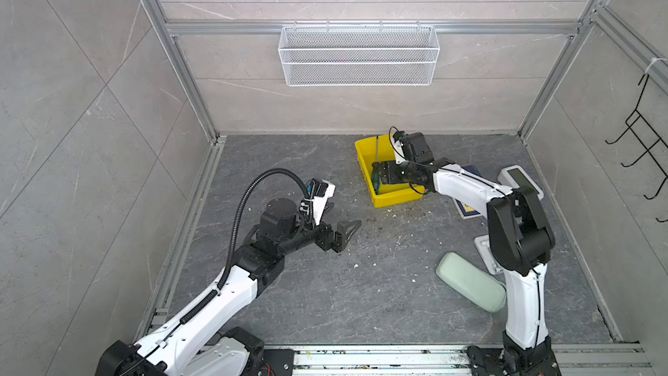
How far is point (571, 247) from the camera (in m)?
1.00
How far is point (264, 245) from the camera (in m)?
0.62
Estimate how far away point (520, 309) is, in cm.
61.1
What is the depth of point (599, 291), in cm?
91.0
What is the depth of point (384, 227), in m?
0.99
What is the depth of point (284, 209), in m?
0.61
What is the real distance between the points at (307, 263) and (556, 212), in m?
0.82
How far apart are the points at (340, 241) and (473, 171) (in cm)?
62.4
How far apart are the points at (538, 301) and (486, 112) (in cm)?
76.7
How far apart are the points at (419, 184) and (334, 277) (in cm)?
35.5
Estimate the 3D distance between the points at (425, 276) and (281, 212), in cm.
49.1
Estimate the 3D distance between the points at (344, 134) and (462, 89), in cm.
45.2
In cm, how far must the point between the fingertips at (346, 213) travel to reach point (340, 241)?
10.4
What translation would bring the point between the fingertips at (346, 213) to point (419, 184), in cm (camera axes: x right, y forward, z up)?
17.2, -1.3, 6.9
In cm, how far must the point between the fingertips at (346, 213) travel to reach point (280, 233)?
20.1
